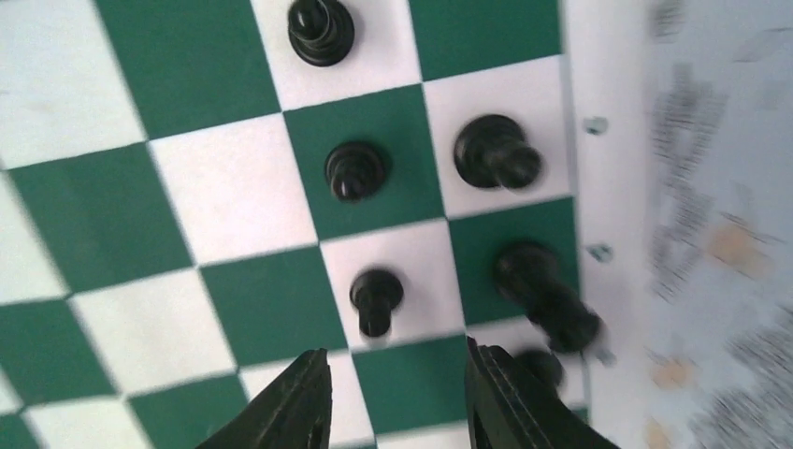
**Question:** Work out how much the end effector should move sideways and vertically to point at the black pawn located at (375, 290). Answer in a sentence.
**Answer:** Correction is 9 mm to the left and 8 mm up.

**Question:** how far forward along the tool axis is the black pawn located at (375, 290) relative to the finger tips
Tell me briefly.
**Answer:** Approximately 22 mm.

